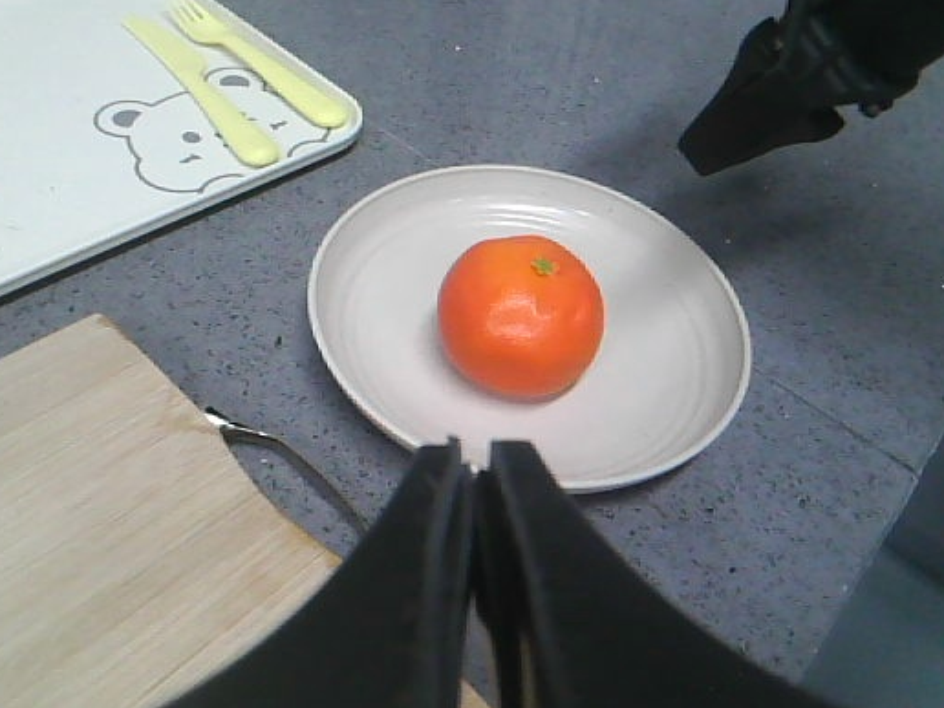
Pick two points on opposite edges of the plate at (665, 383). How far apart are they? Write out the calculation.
Real size ≈ 19.6 cm
Edge pixels: (313, 263), (747, 381)
Apparent size = √((747 − 313)² + (381 − 263)²) = 450 px
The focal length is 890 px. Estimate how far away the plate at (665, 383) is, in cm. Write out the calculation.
Distance from the camera = focal length × real size / apparent size = 890 × 19.6 / 450 = 38.8 cm
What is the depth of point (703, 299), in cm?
43.4
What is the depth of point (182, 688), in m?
0.272
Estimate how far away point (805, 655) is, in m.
0.326
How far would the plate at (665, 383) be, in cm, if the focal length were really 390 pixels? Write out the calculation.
Distance from the camera = focal length × real size / apparent size = 390 × 19.6 / 450 = 17.0 cm
